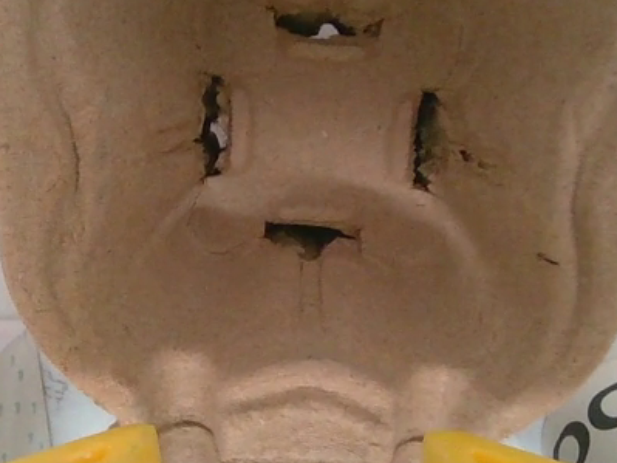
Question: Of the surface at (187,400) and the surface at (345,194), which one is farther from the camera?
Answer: surface at (345,194)

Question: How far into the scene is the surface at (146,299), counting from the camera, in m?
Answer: 0.115

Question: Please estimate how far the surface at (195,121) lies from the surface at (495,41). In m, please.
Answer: 0.061

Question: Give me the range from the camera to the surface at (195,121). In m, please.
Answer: 0.125

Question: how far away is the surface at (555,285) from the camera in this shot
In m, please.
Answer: 0.109

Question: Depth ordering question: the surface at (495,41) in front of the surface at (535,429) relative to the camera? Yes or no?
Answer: yes

